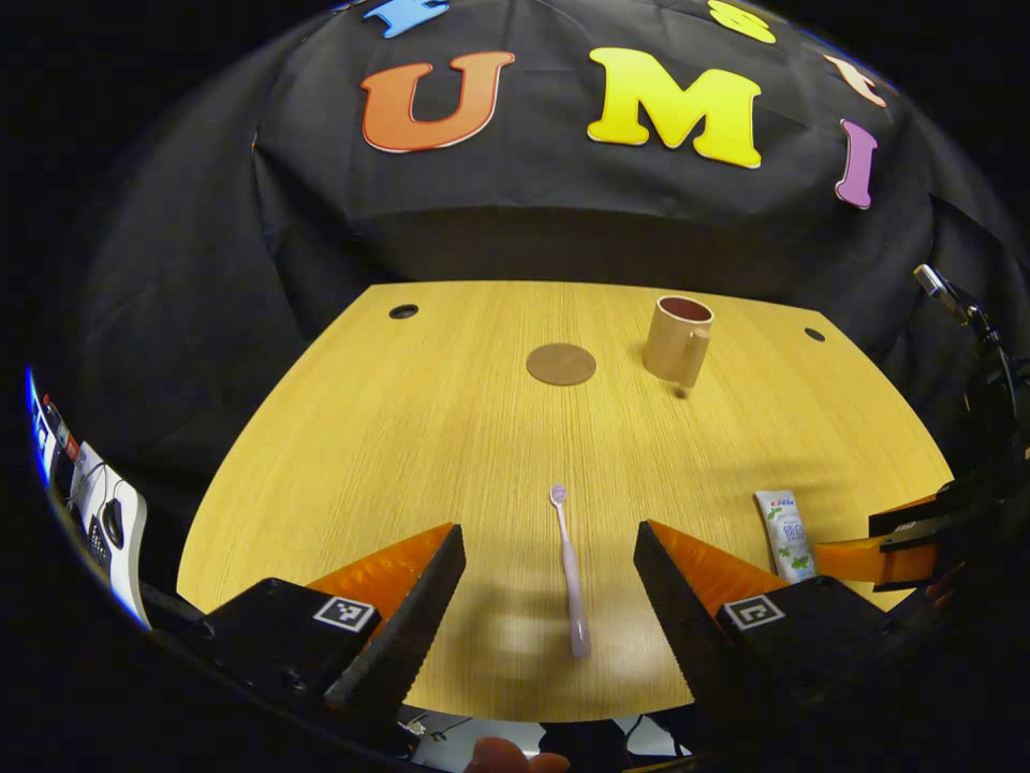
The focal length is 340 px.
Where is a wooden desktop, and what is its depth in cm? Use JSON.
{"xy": [386, 429], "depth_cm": 30.4}
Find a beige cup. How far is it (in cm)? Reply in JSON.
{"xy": [678, 339], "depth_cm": 33.5}
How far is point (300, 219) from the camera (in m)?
0.462
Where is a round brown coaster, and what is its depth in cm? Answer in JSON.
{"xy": [561, 364], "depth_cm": 39.3}
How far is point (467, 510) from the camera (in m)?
0.248
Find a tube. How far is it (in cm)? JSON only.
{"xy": [785, 535], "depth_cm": 21.3}
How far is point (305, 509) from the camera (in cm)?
22.1
